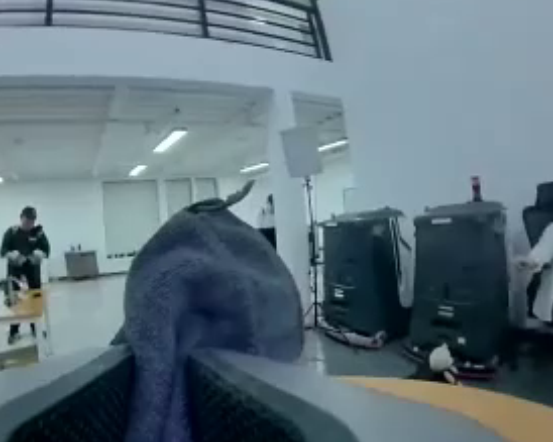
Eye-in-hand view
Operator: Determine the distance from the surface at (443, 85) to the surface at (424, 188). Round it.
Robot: Around 0.7 meters
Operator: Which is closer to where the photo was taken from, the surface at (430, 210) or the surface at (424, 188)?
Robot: The surface at (430, 210)
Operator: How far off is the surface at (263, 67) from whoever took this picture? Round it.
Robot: Around 2.6 meters
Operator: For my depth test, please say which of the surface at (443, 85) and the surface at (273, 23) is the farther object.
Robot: The surface at (273, 23)
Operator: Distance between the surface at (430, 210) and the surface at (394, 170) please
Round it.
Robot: Around 0.7 meters
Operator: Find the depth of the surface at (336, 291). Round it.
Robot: Around 2.5 meters
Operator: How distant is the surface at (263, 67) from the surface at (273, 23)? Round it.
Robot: Around 0.6 meters
